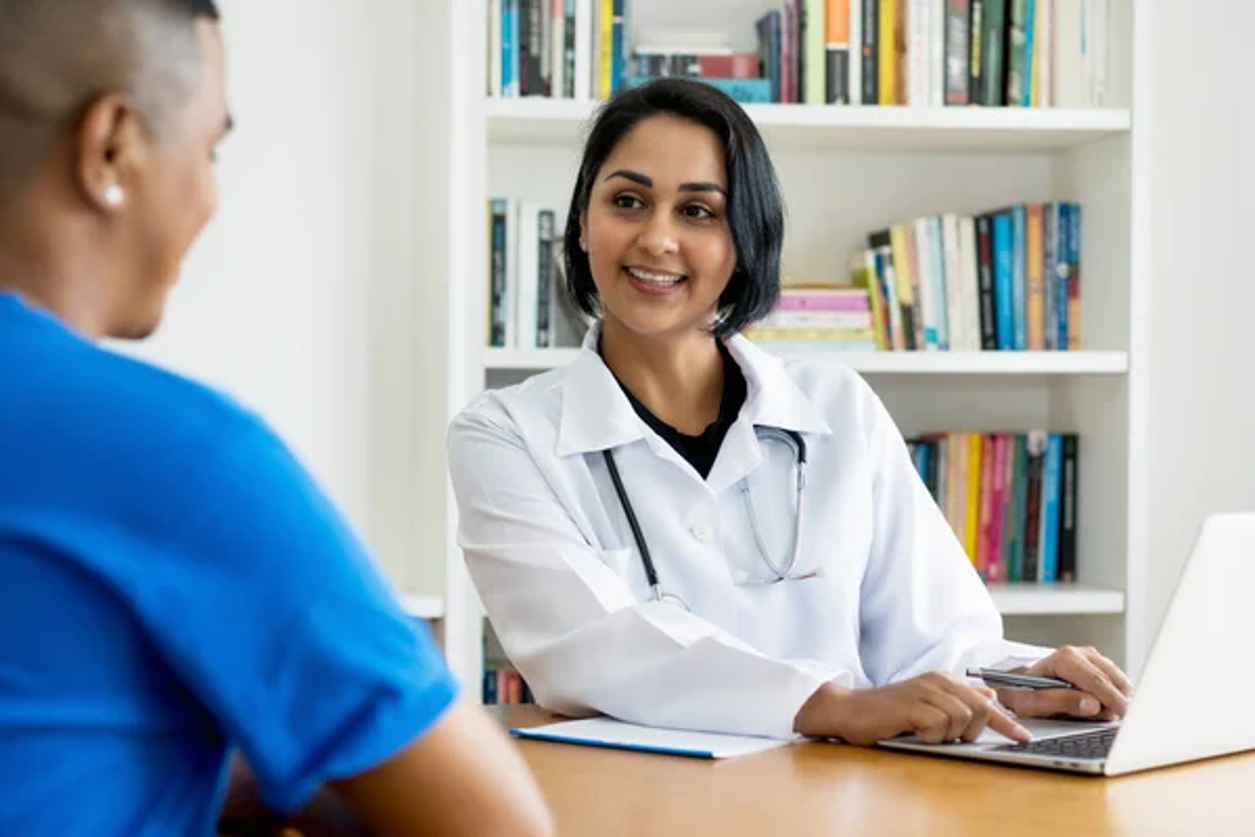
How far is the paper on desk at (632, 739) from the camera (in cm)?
162.9
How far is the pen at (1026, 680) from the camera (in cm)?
171.9
